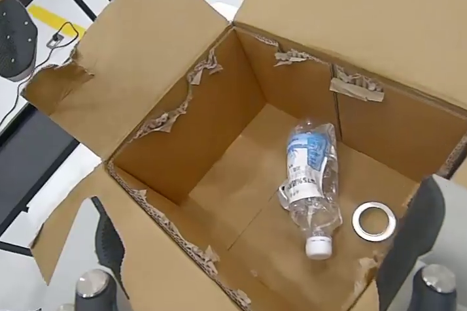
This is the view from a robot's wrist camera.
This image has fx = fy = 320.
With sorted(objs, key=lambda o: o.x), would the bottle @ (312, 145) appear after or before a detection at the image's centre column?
after
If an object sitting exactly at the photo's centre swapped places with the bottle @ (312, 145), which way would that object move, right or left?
right
